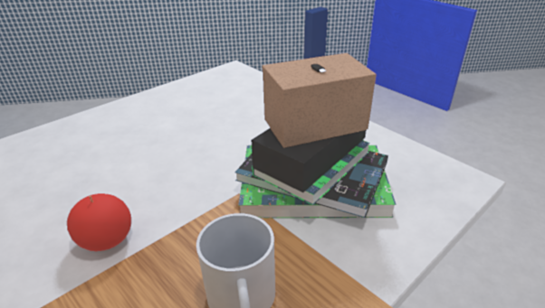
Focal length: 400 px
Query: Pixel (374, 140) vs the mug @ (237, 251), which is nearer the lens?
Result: the mug @ (237, 251)
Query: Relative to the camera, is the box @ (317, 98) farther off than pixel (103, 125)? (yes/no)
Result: no
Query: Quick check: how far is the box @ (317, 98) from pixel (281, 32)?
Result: 2.263 m
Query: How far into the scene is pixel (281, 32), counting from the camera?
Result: 2.679 m
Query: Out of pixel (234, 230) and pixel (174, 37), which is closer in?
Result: pixel (234, 230)
